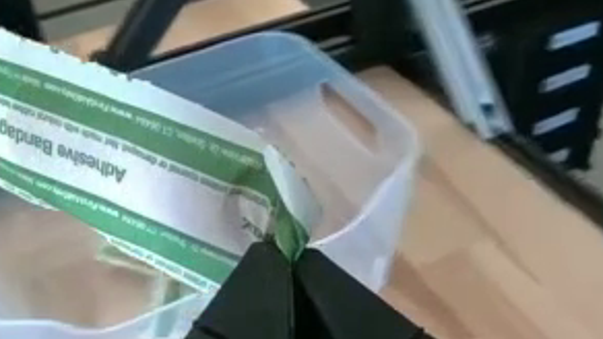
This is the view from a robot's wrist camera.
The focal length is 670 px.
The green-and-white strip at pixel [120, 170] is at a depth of 11.6 centimeters.
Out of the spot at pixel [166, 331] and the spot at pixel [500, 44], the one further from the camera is the spot at pixel [500, 44].
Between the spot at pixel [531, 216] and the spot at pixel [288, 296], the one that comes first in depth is the spot at pixel [288, 296].
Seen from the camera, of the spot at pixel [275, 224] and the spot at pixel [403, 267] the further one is the spot at pixel [403, 267].
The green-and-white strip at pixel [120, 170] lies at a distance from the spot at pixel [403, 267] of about 24.3 centimeters.
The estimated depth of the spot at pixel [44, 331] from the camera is 22.9 centimeters.
